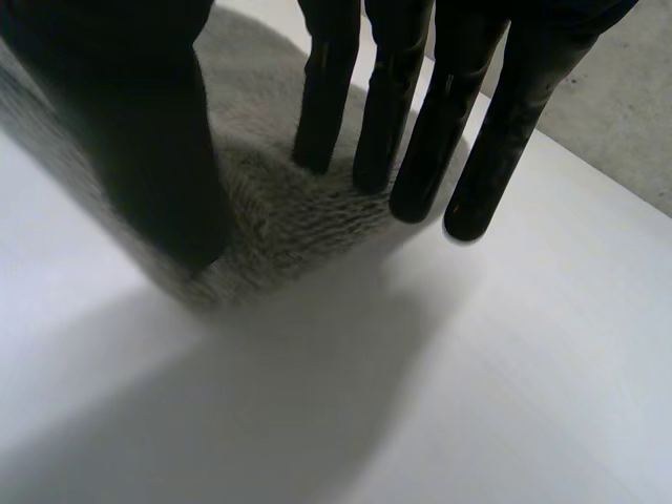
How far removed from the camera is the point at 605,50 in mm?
546

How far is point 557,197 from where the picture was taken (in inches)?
16.62

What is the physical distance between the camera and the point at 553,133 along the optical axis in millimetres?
610

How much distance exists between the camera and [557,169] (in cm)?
49.8

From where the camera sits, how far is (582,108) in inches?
22.84

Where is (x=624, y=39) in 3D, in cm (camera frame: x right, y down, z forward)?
(37.9, -27.2, 53.2)

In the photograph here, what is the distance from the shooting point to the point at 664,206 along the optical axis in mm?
559

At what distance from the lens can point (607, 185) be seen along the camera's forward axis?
1.773 feet

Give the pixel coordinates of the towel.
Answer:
(282, 209)

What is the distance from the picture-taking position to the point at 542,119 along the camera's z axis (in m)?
0.613

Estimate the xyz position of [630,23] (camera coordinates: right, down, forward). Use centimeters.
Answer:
(38.1, -28.7, 52.4)
